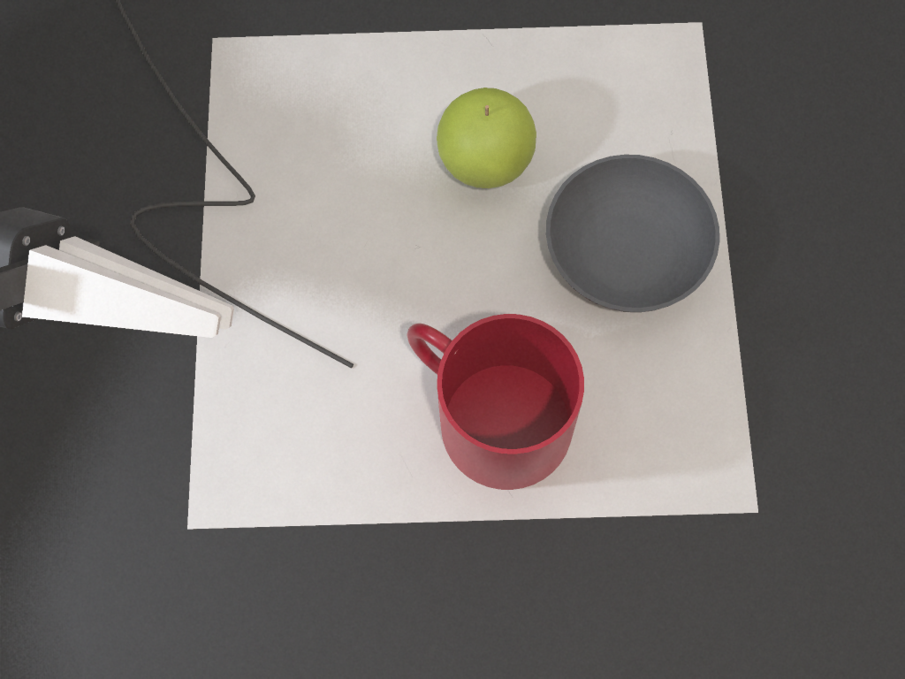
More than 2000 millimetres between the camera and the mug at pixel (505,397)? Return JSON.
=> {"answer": false}
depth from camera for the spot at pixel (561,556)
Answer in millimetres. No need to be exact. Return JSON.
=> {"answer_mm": 789}
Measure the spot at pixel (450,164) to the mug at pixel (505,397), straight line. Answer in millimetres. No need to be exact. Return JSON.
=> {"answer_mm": 170}
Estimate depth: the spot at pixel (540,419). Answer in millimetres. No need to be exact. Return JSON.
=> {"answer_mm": 817}
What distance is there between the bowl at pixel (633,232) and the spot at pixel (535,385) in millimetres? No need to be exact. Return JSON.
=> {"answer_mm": 137}
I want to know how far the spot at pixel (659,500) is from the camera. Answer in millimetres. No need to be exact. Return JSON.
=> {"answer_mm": 800}
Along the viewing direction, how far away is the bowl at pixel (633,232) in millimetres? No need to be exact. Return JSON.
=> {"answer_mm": 864}
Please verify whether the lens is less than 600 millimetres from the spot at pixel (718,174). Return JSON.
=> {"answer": false}
